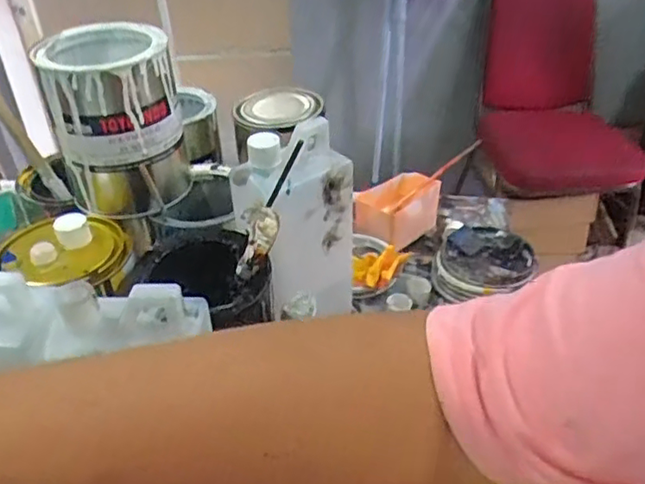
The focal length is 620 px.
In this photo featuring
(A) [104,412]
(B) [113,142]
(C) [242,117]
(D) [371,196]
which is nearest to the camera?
(A) [104,412]

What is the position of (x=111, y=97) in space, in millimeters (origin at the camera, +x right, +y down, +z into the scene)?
(-164, -113, 483)

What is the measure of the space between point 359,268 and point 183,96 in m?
0.308

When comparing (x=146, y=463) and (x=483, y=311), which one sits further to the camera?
(x=483, y=311)

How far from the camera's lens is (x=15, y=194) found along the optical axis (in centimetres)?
59.8

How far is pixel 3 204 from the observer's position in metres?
0.607

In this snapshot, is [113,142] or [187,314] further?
[113,142]

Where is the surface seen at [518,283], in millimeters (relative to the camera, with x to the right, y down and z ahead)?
(213, 46, 665)

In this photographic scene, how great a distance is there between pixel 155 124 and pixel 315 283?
20.0cm

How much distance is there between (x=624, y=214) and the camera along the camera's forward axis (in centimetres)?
208.3

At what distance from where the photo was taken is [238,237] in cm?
52.2

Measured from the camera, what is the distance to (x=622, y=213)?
208.0cm

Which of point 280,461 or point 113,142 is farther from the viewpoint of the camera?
point 113,142

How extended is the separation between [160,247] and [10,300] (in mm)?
138

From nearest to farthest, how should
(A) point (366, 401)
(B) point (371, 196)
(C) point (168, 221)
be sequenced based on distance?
1. (A) point (366, 401)
2. (C) point (168, 221)
3. (B) point (371, 196)

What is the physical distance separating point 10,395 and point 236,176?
353 mm

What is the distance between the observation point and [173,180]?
1.940ft

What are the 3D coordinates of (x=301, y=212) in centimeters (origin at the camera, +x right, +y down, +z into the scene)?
(-1.7, -2.5, 51.8)

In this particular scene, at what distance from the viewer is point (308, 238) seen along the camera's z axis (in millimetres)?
543

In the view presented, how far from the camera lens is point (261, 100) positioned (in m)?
0.705

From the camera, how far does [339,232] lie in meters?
0.566

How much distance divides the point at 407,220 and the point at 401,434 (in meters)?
0.535

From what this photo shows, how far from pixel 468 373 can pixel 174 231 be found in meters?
0.332
